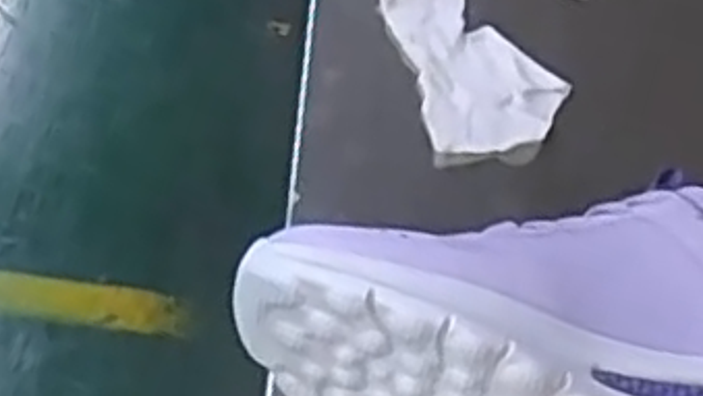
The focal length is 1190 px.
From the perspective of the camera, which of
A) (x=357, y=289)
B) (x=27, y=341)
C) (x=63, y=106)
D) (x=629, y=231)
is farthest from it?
(x=63, y=106)

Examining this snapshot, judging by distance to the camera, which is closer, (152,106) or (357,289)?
(357,289)

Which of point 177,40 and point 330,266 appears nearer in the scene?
point 330,266

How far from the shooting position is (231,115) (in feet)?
1.823

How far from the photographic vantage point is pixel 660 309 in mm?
406

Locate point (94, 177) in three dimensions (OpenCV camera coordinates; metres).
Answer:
(-0.114, -0.009, 0.522)

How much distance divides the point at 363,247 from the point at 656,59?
263mm

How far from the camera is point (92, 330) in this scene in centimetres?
48.8

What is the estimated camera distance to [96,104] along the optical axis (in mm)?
543

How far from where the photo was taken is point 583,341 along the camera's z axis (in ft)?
1.294

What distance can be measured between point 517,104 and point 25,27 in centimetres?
23.2

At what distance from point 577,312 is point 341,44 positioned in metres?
0.188

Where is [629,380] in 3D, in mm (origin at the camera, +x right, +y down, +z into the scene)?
(89, 59, 392)

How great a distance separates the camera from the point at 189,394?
48.3 cm

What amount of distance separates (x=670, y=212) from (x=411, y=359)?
0.381 ft

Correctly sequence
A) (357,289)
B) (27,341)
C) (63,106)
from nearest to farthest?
(357,289) < (27,341) < (63,106)

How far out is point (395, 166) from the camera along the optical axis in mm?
524

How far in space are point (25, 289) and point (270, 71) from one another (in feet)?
0.525

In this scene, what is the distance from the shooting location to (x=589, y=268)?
0.410 metres

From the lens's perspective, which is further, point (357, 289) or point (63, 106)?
point (63, 106)

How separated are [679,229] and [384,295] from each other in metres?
0.119

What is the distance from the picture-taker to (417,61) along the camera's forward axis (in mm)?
542

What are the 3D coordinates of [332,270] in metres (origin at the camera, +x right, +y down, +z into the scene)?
(-0.006, 0.023, 0.382)
